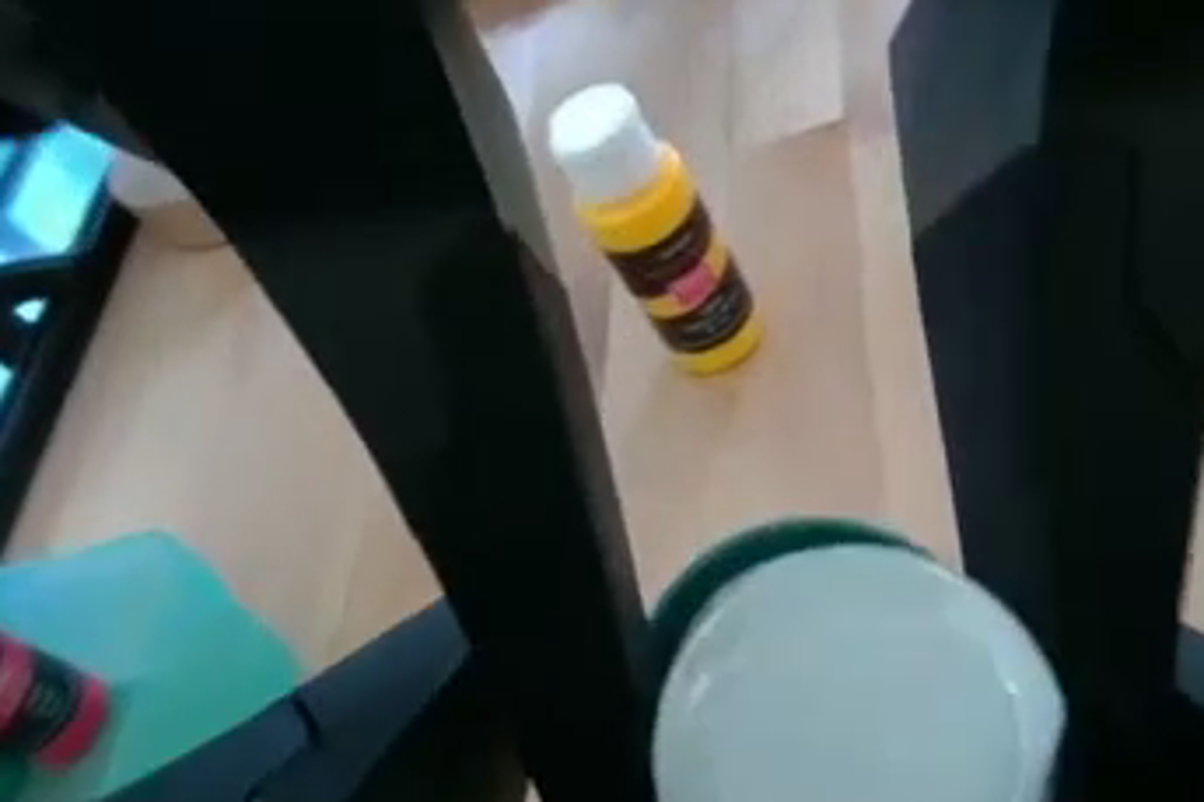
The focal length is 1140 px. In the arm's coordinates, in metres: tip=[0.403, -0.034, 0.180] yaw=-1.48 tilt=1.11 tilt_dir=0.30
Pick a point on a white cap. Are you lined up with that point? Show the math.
White cap: pixel (855, 737)
Spot straight below the gripper: (773, 608)
Gap right in the picture ≈ 0.012 m
Gap up in the picture ≈ -0.025 m
Picture right, in the arm's axes = (cos(yaw), sin(yaw)) = (cos(-1.48), sin(-1.48)) = (0.091, -0.996)
Picture up, in the arm's axes = (-sin(yaw), cos(yaw)) = (0.996, 0.091)
Move = gap right × picture right + gap up × picture up = 0.012 × (0.091, -0.996) + (-0.025) × (0.996, 0.091) = (-0.024, -0.014) m
New position = tip + move = (0.403, -0.034) + (-0.024, -0.014) = (0.379, -0.048) m
Distance to move = √((-0.024)² + (-0.014)²) = 0.028 m
Lined up (within 0.02 m)? 0.028 ≥ 0.02, so no
